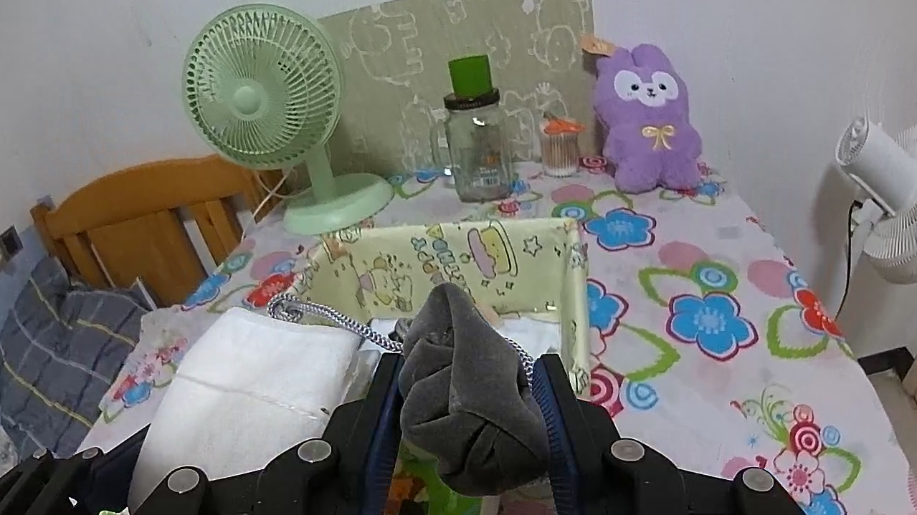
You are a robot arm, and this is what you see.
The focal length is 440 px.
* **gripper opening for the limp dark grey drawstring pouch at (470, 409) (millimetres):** 30
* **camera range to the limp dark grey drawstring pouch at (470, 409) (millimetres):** 92
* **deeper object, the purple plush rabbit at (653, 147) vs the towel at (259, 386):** purple plush rabbit
